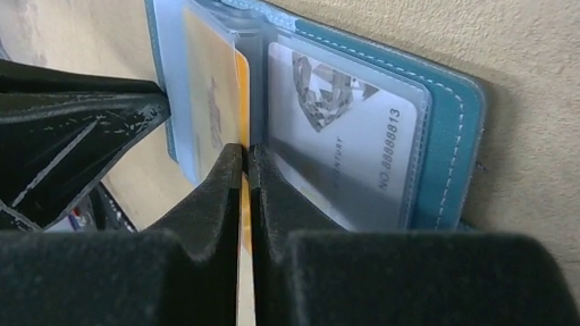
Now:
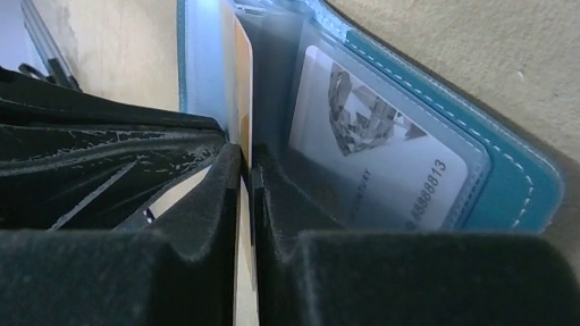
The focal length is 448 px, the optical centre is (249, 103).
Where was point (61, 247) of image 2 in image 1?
on the gripper
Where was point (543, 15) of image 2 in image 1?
[458, 46]
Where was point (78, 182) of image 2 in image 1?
moved
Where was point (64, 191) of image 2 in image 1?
moved
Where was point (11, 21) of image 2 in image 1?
out of view
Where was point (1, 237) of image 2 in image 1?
on the gripper
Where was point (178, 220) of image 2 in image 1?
on the gripper
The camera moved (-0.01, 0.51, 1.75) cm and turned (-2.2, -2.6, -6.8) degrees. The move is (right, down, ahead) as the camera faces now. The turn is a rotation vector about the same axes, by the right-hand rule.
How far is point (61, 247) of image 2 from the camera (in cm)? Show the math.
Match in image 1: it moves with the camera, so can't triangulate
Depth by eye ~ 3.4 cm
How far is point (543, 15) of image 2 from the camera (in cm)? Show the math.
Match in image 1: (458, 46)
Lens distortion: small
Corrected for the turn = (458, 46) rotated by (2.2, 2.6, 6.8) degrees = (491, 54)
Parallax in x = 491 - 543 = -52 px
Pixels from centre = 491 - 249 = 242 px
Depth = (focal length * move right - pixels from centre * move ahead) / parallax = (448 * (-0.01) - 242 * 1.75) / (-52) = (-4.48 - 423.5) / (-52) = -427.98 / (-52) = 8.2 cm
